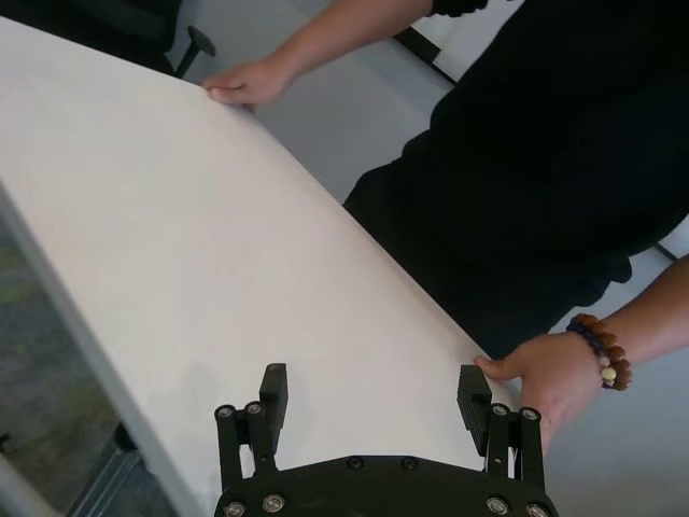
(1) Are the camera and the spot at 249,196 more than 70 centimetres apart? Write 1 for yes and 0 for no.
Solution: 0
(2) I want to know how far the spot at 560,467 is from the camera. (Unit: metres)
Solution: About 1.352 metres.
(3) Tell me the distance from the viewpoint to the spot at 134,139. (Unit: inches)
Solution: About 14.7 inches.
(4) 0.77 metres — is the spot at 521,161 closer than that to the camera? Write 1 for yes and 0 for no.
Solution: 1
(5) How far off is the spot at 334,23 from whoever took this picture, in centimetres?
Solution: About 57.8 centimetres.
